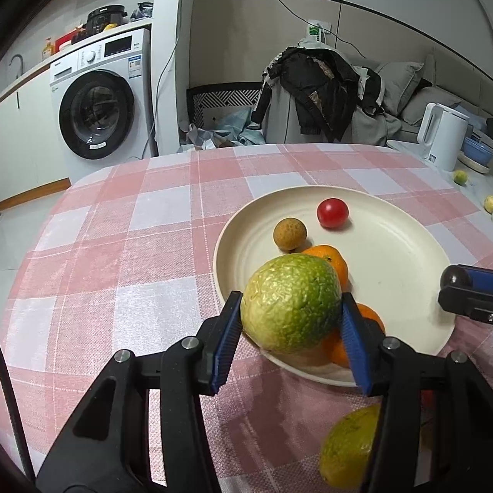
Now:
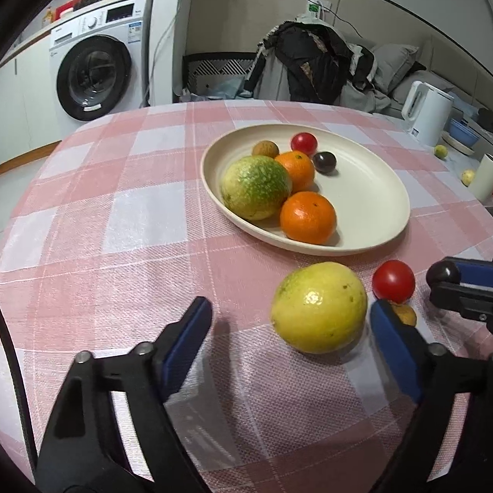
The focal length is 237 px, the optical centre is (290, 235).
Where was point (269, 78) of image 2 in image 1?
[277, 109]
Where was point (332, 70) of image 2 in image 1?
[341, 97]
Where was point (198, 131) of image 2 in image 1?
[206, 194]
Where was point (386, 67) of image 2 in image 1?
[394, 88]
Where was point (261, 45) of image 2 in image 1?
[266, 74]
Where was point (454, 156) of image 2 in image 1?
[473, 179]
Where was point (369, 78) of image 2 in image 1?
[379, 102]
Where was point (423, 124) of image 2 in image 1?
[440, 148]
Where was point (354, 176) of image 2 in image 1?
[391, 246]
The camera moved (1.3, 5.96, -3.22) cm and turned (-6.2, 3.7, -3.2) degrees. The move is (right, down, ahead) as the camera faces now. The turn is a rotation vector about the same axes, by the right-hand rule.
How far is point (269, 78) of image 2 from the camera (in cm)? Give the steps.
In image 1: (277, 109)
Lens distortion: too large to triangulate
Estimated depth ≈ 101.2 cm
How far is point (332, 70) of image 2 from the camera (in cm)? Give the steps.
In image 1: (341, 97)
Lens distortion: too large to triangulate
Estimated depth ≈ 84.2 cm
